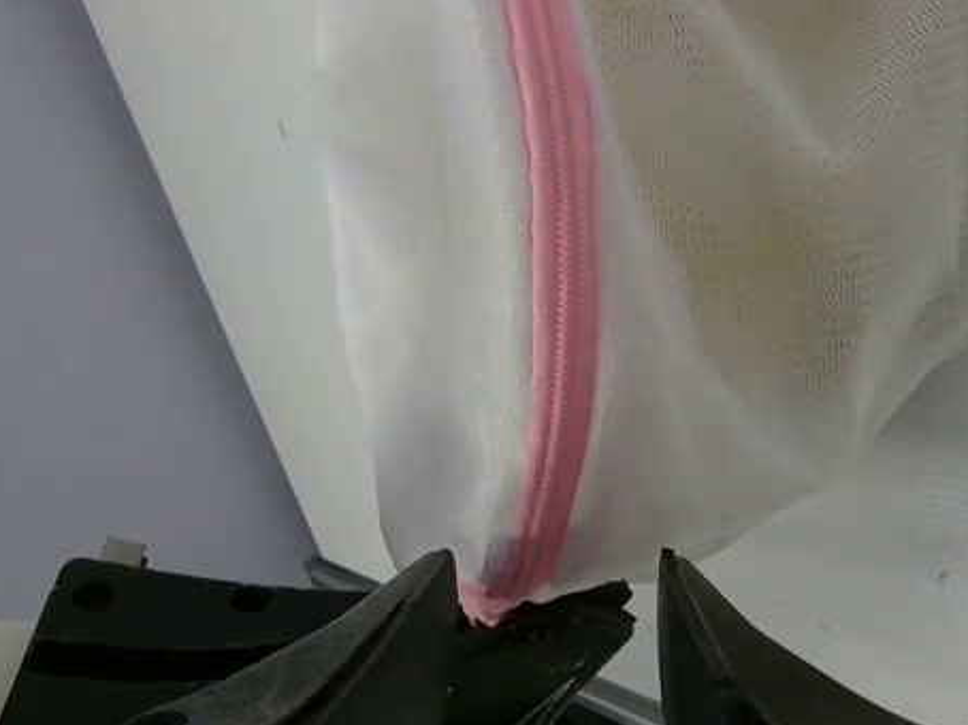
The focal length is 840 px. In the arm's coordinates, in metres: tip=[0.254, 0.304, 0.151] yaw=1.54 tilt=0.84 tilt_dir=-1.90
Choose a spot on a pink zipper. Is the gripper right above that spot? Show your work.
Pink zipper: at (546, 47)
Going straight down, the gripper lands at: (942, 326)
Gap right in the picture: about -0.013 m
Gap up in the picture: about 0.083 m
Picture right, in the arm's axes = (cos(yaw), sin(yaw)) = (cos(1.54), sin(1.54)) = (0.031, 1.000)
Picture up, in the arm's axes = (-sin(yaw), cos(yaw)) = (-1.000, 0.031)
Move = gap right * picture right + gap up * picture up = -0.013 * (0.031, 1.000) + 0.083 * (-1.000, 0.031) = (-0.083, -0.010) m
Goal = tip + move = (0.254, 0.304) + (-0.083, -0.010) = (0.171, 0.294) m
Distance to move = sqrt((-0.083)^2 + (-0.010)^2) = 0.084 m
Lined up (within 0.02 m)? 0.084 >= 0.02, so no
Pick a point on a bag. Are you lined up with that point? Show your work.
Bag: at (674, 218)
Going straight down, the gripper lands at: (942, 326)
Gap right in the picture: about 0.000 m
Gap up in the picture: about 0.058 m
Picture right, in the arm's axes = (cos(yaw), sin(yaw)) = (cos(1.54), sin(1.54)) = (0.031, 1.000)
Picture up, in the arm's axes = (-sin(yaw), cos(yaw)) = (-1.000, 0.031)
Move = gap right * picture right + gap up * picture up = 0.000 * (0.031, 1.000) + 0.058 * (-1.000, 0.031) = (-0.058, 0.002) m
Goal = tip + move = (0.254, 0.304) + (-0.058, 0.002) = (0.196, 0.306) m
Distance to move = sqrt((-0.058)^2 + 0.002^2) = 0.058 m
Lined up (within 0.02 m)? 0.058 >= 0.02, so no
